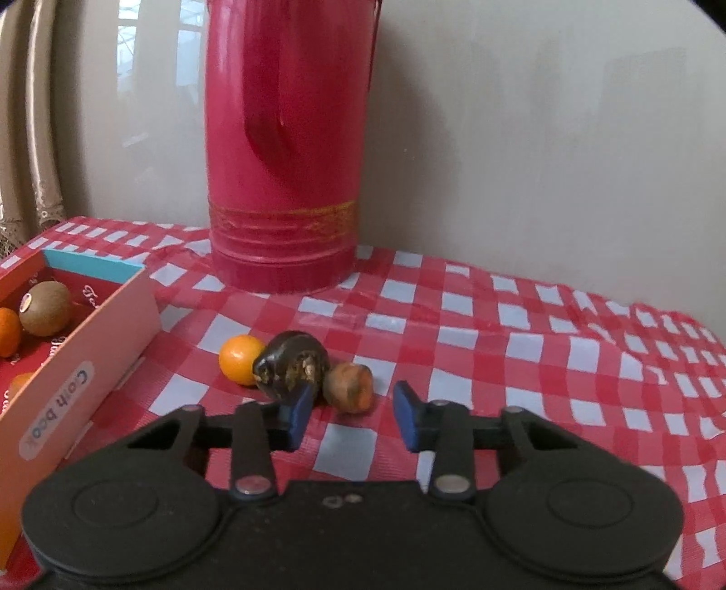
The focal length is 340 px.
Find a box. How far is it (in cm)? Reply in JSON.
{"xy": [76, 365], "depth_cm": 14.7}
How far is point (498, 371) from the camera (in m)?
0.23
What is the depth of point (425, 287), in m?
0.32
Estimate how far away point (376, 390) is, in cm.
21.4
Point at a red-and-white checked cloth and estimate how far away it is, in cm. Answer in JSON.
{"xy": [636, 377], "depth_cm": 21.5}
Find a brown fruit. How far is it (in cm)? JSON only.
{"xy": [349, 381], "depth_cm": 18.5}
